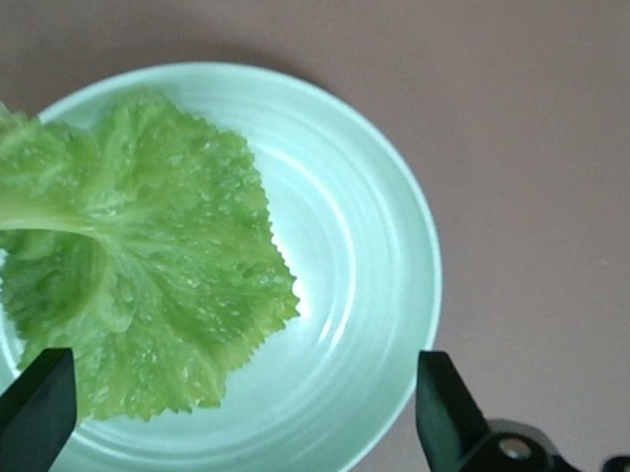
Should the operator aim the camera further right or left to frame the lettuce in the middle?
Answer:
Left
To hide the lettuce, which half of the photo should you cover, the right or left?
Answer:
Left
